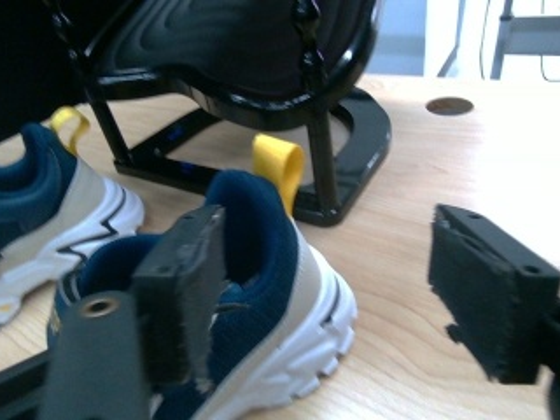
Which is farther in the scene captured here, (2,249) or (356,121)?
(356,121)

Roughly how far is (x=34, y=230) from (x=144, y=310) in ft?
0.774

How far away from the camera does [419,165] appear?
13.26 inches

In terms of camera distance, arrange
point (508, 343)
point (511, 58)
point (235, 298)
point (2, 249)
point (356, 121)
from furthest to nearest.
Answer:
point (511, 58)
point (356, 121)
point (2, 249)
point (235, 298)
point (508, 343)

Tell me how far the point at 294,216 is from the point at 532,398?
188 mm

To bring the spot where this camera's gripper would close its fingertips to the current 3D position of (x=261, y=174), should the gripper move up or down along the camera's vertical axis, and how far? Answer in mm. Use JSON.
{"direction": "up", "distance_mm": 23}

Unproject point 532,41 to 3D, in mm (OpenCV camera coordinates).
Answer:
(980, -655, 1423)

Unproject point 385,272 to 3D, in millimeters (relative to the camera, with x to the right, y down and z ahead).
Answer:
(70, 41, 249)

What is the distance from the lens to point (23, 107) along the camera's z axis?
2.862 feet

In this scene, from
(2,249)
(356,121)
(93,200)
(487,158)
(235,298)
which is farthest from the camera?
(356,121)

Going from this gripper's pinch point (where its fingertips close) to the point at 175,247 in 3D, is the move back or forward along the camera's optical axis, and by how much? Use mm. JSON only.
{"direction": "back", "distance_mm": 31}

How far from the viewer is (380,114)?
40.2cm

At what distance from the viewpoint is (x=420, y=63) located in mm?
1641

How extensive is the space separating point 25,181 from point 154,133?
0.644 ft

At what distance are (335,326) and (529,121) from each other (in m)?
0.314

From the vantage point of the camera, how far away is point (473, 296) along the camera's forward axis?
0.079 metres

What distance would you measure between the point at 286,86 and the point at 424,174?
15.3 cm

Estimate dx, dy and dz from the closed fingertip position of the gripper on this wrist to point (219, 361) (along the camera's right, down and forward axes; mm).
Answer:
(-36, 51, 34)

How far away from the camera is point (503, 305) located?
6.9cm

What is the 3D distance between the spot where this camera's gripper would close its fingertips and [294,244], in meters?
0.058

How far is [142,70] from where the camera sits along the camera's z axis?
12.49 inches

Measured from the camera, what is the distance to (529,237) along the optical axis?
0.824 ft

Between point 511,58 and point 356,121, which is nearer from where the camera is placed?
point 356,121

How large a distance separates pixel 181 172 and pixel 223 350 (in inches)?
10.13

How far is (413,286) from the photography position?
237mm

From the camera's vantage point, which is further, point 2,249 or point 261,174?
point 2,249

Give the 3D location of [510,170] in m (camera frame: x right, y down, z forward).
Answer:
(0.194, -0.033, 0.311)
